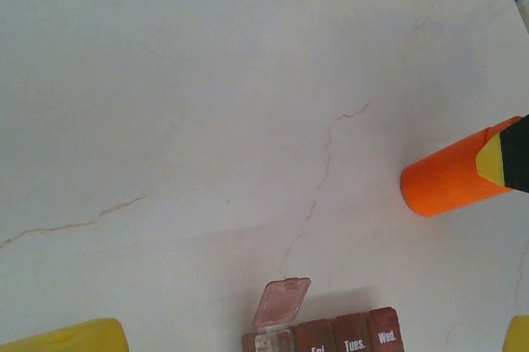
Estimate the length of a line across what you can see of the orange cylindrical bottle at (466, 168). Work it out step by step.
Physical span ≈ 5.0 cm
Endpoints: (456, 143), (480, 200)
Apparent span = √((480 - 456)² + (200 - 143)²) = 62 px
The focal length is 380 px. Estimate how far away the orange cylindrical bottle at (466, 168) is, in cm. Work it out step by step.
Distance from the camera = focal length × physical span / apparent span = 380 × 5.0 / 62 = 30.6 cm
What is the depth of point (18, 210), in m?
0.196
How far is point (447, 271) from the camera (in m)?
0.347
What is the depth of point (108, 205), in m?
0.218
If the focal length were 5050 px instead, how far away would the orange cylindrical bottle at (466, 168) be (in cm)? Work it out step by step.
Distance from the camera = focal length × physical span / apparent span = 5050 × 5.0 / 62 = 407.3 cm
